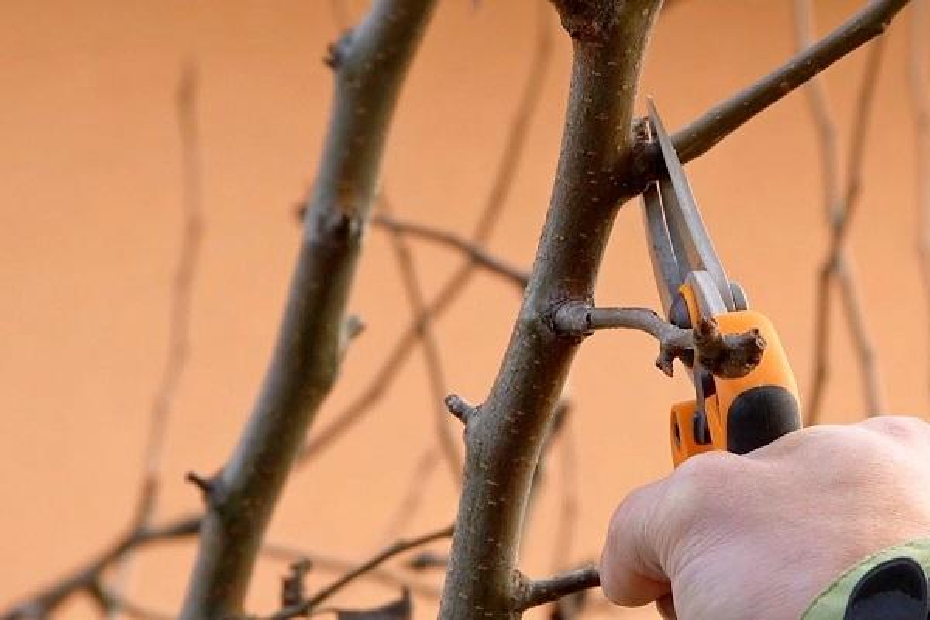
what is distance of the metal blade of shears at (685, 216) to the camera
around 0.670 m
What's the physical length of the metal blade of shears at (685, 216)?
around 0.067 m
